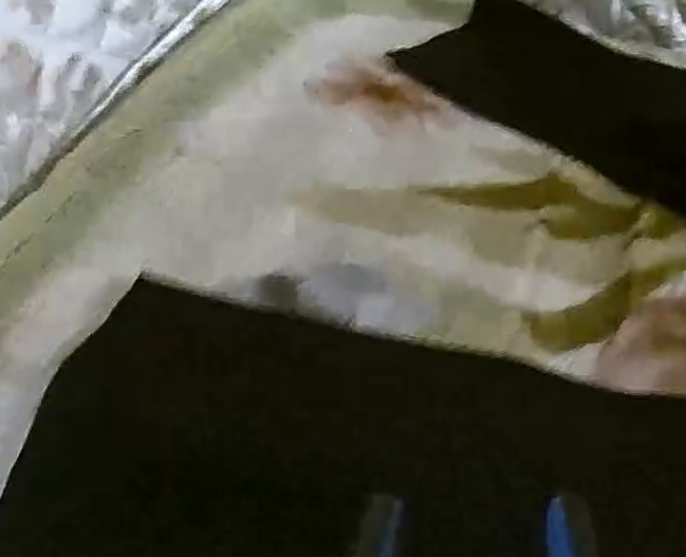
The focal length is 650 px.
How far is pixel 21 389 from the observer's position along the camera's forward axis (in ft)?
0.569

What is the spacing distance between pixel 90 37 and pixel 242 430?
0.636 feet

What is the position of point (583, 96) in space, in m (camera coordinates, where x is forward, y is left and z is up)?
(0.285, -0.111, 0.089)

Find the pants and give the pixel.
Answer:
(587, 514)

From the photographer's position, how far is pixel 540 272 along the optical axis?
0.222 meters

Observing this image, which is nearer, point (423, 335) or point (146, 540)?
point (146, 540)

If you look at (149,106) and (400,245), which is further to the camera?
(149,106)

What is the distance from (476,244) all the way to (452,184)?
3.4cm

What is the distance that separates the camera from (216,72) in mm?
286

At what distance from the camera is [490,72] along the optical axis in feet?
1.016

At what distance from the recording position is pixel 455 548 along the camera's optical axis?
0.140m

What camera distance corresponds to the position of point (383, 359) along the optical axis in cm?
17.9

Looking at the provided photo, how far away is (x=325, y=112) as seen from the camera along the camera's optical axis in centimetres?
27.6

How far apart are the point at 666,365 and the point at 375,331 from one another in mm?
98

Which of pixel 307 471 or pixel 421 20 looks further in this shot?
pixel 421 20

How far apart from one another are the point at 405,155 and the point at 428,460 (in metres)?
0.140

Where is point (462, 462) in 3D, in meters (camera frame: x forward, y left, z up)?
(0.156, -0.029, -0.046)

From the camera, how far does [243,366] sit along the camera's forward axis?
0.173 m
